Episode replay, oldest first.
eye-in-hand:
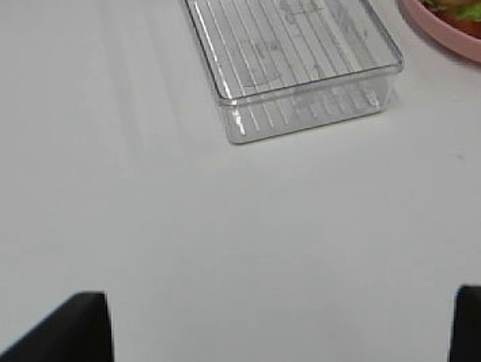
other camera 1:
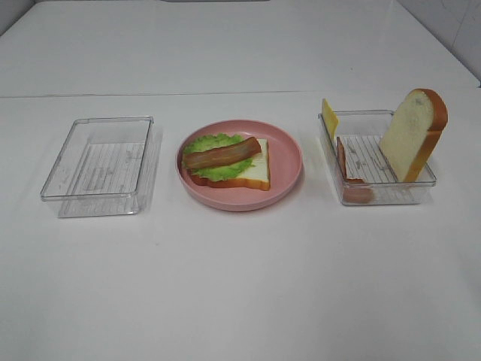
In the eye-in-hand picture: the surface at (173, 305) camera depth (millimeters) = 401
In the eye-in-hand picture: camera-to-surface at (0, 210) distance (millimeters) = 450
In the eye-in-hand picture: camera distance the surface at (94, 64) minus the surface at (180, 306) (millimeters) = 135
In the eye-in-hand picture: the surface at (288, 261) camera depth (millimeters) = 416
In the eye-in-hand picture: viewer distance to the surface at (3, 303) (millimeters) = 408
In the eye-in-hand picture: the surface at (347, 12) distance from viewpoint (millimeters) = 532
